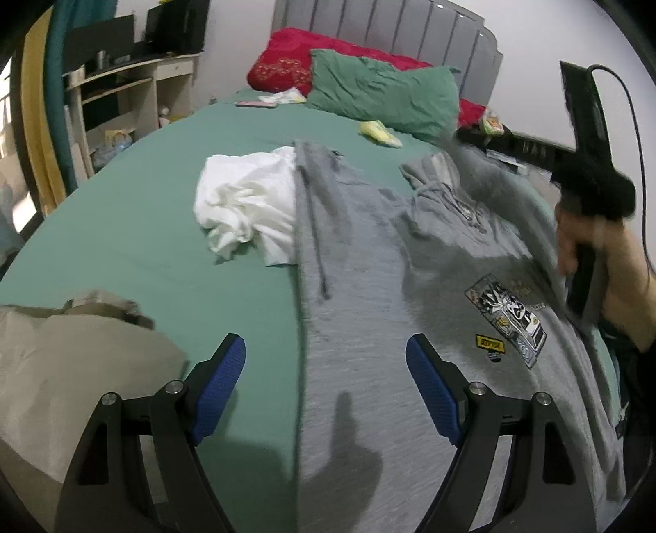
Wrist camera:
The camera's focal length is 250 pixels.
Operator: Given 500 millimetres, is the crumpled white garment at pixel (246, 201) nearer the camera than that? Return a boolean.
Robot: True
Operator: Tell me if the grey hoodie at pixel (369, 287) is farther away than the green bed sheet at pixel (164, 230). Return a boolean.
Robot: False
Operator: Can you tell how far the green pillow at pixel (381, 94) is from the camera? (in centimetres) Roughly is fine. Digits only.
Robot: 75
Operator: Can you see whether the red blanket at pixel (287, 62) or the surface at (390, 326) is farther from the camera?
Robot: red blanket at pixel (287, 62)
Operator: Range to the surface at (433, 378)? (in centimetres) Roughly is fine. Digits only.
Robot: 8
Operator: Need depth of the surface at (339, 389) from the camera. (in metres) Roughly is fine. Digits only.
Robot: 0.17
